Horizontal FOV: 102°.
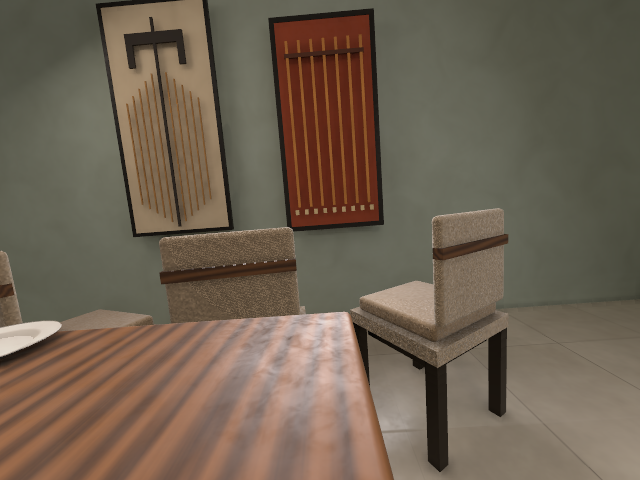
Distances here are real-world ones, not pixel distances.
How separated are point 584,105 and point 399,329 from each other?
2.55 m

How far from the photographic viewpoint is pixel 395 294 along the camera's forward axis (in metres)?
1.30

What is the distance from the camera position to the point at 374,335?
4.206 ft

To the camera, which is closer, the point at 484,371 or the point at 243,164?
the point at 484,371

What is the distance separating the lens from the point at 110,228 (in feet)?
7.45

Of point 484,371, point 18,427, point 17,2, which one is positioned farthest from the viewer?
point 17,2

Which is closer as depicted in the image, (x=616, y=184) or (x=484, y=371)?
(x=484, y=371)

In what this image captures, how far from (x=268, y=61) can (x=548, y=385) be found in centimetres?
282.9

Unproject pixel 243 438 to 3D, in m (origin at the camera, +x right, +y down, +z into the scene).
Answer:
(-0.077, 0.199, 0.260)

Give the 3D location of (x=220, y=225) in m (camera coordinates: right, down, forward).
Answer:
(-0.825, -0.120, 2.151)

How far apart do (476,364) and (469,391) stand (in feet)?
0.90

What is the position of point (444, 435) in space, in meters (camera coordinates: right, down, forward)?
(0.463, 0.726, 0.964)

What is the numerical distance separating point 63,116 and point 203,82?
4.125 ft

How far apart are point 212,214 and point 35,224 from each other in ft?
5.30

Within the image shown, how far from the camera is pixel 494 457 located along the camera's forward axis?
1003 mm

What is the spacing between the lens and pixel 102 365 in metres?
0.42

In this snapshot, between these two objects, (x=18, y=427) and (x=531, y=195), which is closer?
(x=18, y=427)

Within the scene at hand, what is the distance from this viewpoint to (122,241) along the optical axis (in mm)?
2284

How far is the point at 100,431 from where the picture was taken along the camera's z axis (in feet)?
0.93

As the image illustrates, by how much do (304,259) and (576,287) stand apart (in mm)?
2413

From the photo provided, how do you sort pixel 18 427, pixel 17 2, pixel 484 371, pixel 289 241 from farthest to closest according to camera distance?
pixel 17 2 → pixel 484 371 → pixel 289 241 → pixel 18 427

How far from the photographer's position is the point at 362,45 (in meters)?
1.98

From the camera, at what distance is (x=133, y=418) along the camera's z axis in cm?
29.8
